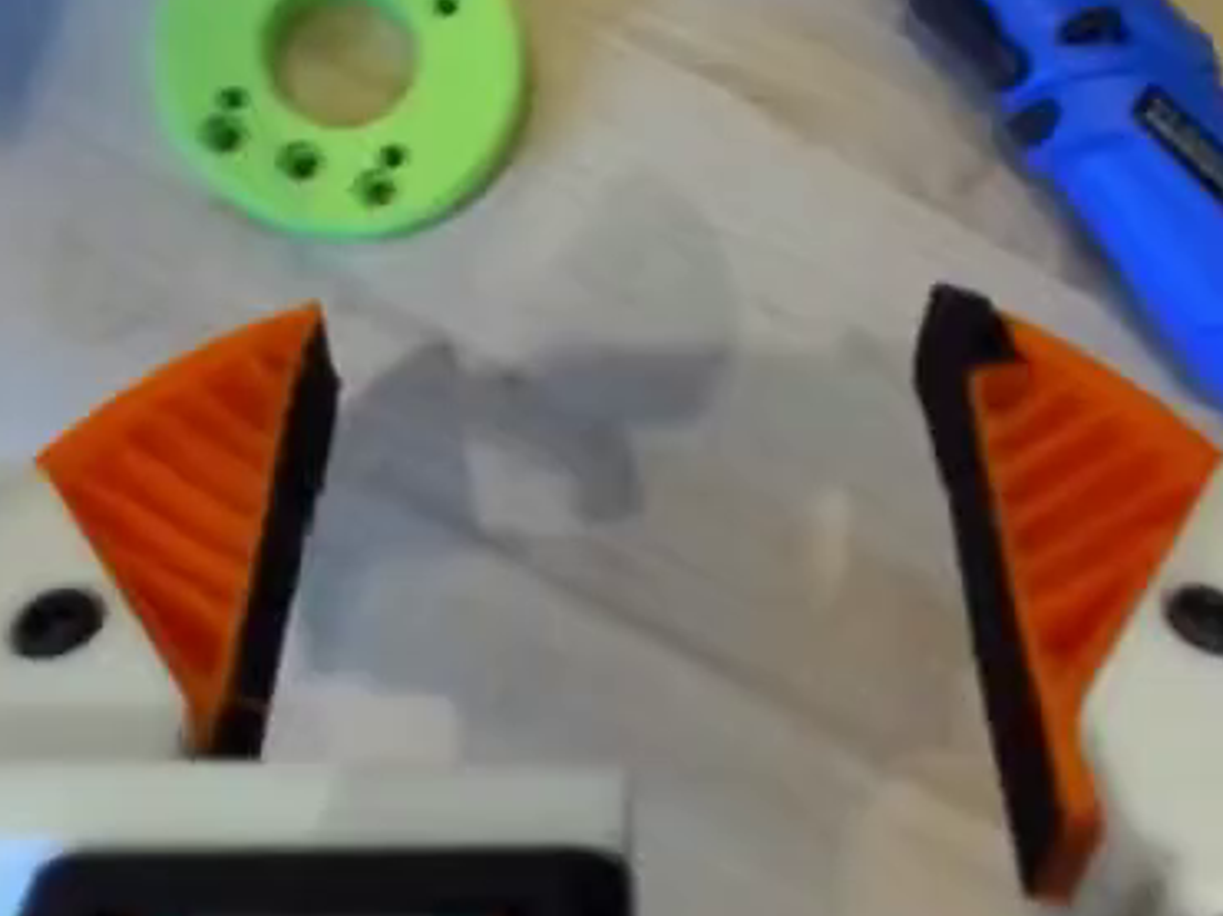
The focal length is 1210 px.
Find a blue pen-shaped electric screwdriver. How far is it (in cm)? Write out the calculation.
Location: (1042, 4)
Edge pixels: (1048, 182), (1215, 52)
Size in the image = sqrt((1215 - 1048)**2 + (182 - 52)**2) = 212 px
Physical size ~ 5.1 cm
Distance = focal length * physical size / size in the image = 1210 * 5.1 / 212 = 29.1 cm
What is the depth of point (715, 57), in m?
0.339
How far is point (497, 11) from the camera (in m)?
0.316
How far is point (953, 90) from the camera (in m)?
0.342
